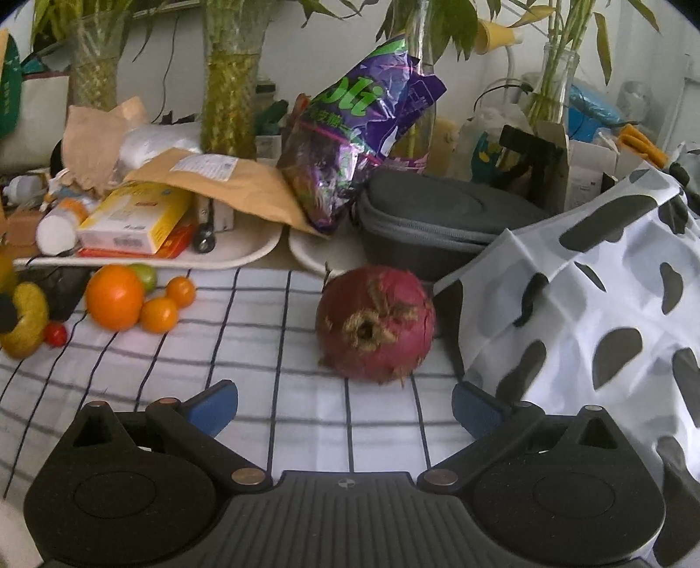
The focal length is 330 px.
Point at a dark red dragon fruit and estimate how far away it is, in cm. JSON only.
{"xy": [376, 323], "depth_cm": 17.8}
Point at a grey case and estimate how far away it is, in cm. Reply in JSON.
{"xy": [433, 219], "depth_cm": 24.9}
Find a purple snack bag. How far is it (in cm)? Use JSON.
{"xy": [355, 144], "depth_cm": 28.8}
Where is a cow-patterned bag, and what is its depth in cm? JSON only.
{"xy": [591, 315], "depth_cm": 17.0}
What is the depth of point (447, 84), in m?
0.72
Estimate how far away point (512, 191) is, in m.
0.38
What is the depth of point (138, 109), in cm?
36.3
